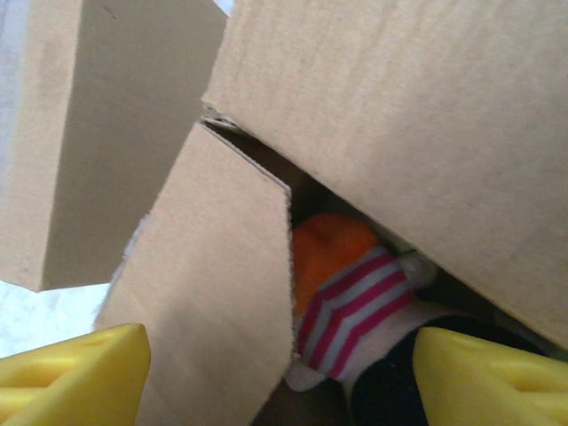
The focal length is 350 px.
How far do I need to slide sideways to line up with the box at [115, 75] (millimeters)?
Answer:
94 to the left
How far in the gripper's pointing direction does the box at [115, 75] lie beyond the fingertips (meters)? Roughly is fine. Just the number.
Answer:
0.14
